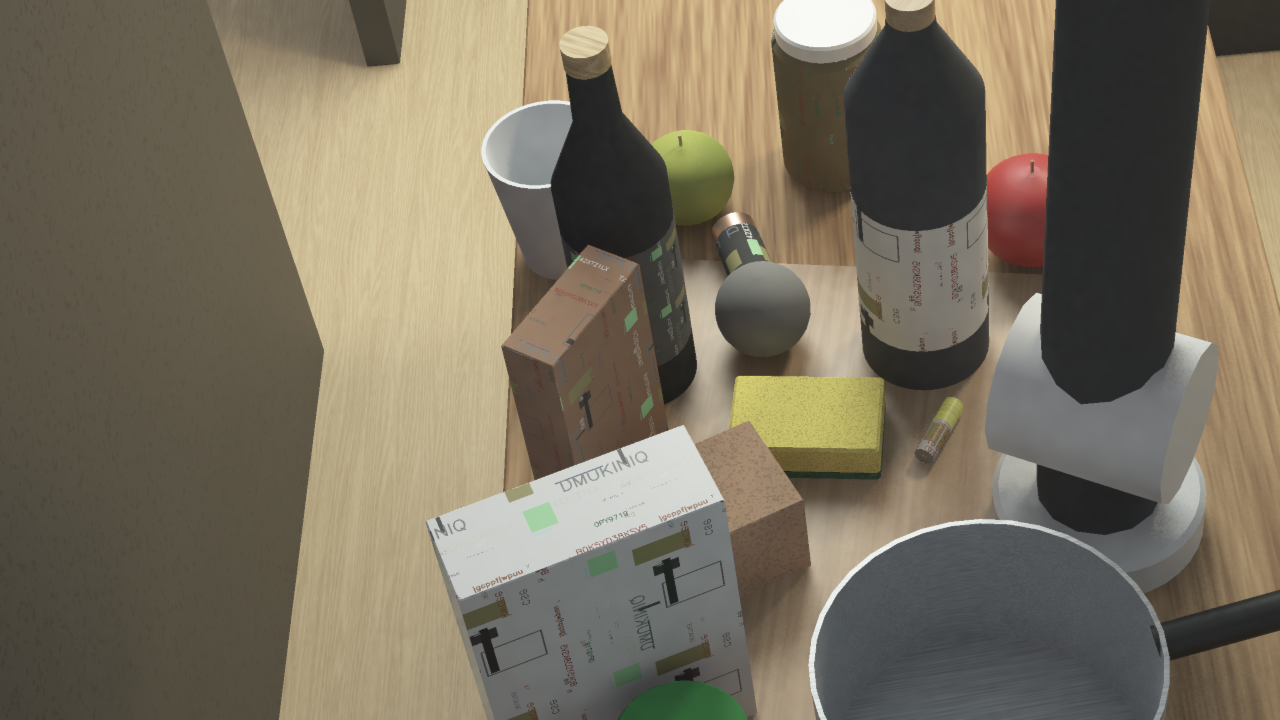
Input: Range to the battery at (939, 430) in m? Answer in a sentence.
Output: From the lens, the battery at (939, 430) is about 1.53 m away.
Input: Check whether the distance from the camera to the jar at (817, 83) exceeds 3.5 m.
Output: No.
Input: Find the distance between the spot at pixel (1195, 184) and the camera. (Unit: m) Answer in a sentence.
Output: Relative to the camera, the spot at pixel (1195, 184) sits at a depth of 1.68 m.
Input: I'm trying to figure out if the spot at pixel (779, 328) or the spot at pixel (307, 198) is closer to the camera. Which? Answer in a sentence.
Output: From the camera's viewpoint, the closer of the spot at pixel (779, 328) and the spot at pixel (307, 198) is the spot at pixel (779, 328).
